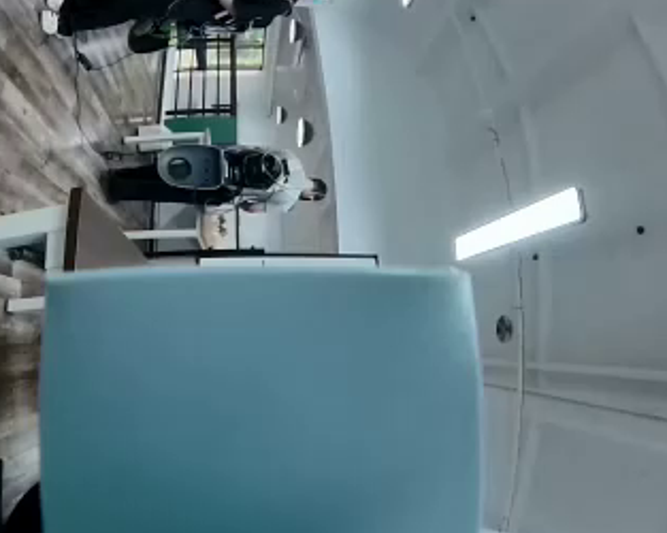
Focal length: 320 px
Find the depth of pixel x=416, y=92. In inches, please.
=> 186.1 in
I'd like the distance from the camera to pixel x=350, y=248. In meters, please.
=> 3.931 m
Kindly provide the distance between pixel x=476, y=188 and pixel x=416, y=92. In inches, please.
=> 68.7 in
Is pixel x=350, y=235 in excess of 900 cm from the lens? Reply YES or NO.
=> NO
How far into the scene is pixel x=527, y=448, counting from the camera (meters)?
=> 2.586 m
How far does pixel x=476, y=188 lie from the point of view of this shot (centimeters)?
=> 404.3 cm
